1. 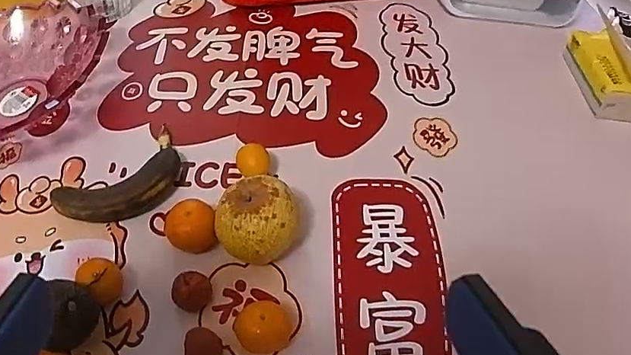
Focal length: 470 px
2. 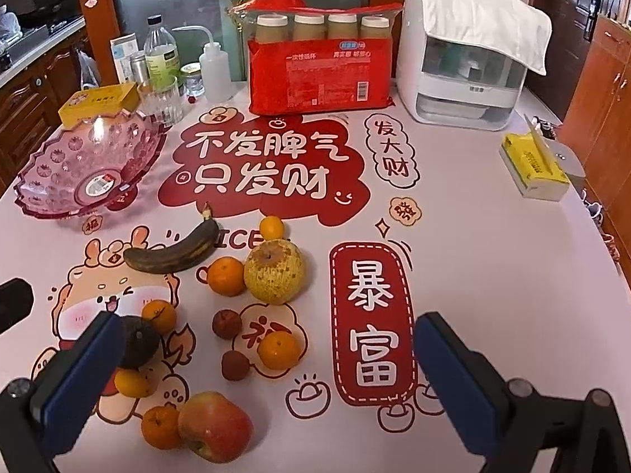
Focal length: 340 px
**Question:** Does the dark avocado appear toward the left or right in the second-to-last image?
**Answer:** Left

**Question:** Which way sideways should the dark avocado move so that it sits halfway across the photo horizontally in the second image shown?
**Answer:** Right

